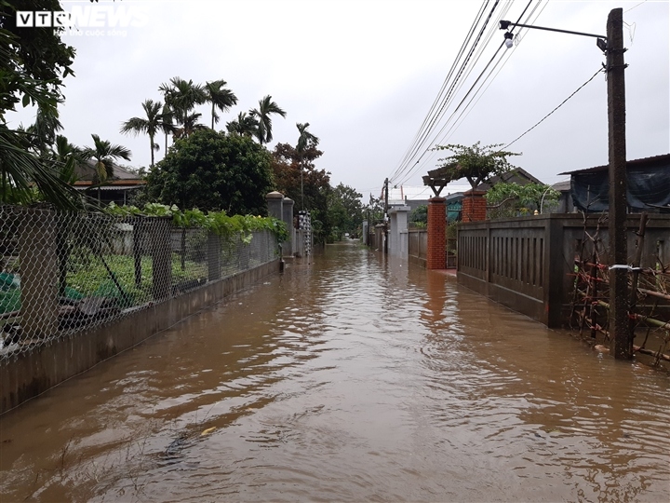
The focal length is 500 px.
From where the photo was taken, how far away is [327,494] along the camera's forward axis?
294cm

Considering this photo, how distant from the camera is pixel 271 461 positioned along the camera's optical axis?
3.32 metres

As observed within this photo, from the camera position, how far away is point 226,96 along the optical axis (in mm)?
32156

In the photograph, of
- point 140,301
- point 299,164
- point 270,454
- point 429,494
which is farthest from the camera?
point 299,164

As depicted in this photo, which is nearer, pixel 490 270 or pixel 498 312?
pixel 498 312

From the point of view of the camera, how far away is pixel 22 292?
4492 millimetres

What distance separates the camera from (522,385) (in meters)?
4.90

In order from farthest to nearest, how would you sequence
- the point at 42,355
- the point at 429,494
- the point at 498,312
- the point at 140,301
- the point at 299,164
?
1. the point at 299,164
2. the point at 498,312
3. the point at 140,301
4. the point at 42,355
5. the point at 429,494

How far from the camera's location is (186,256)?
29.0ft

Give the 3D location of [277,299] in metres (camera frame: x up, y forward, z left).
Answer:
(-1.07, 11.24, 1.27)

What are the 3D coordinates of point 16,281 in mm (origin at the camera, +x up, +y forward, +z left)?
(-269, 4496, 2838)

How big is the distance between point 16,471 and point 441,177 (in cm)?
1775

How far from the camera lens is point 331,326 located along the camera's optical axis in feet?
26.2

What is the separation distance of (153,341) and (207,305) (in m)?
3.23

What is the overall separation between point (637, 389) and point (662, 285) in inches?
76.3

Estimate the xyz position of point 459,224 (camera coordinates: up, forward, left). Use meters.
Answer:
(0.78, 14.33, -3.53)

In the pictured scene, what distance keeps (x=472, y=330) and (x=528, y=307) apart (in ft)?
4.93

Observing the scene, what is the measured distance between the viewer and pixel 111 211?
20.2 feet

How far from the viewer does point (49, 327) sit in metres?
4.66

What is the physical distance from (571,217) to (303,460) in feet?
18.8

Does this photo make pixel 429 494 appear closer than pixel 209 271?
Yes

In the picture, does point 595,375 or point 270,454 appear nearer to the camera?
point 270,454

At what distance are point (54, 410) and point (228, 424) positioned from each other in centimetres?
150
